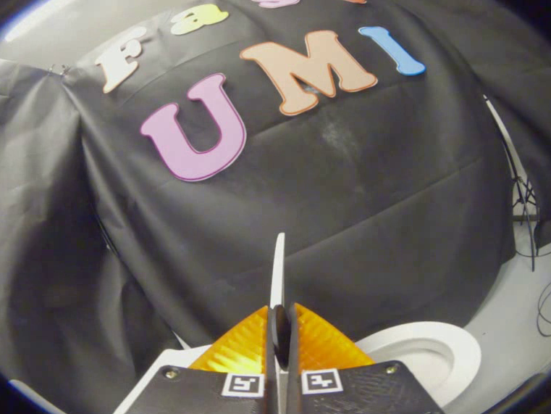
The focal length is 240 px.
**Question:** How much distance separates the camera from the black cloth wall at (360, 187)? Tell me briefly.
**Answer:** Roughly 637 millimetres from the viewpoint.

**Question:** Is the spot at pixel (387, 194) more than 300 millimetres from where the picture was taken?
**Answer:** Yes

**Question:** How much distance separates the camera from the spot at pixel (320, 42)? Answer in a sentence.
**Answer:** It's 618 millimetres away.

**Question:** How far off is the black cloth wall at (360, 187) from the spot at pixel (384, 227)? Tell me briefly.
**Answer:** Estimated: 150 millimetres.

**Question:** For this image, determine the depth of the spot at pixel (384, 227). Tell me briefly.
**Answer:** Roughly 634 millimetres from the viewpoint.

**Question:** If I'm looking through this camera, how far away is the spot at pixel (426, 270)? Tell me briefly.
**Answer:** Looks like 621 millimetres.

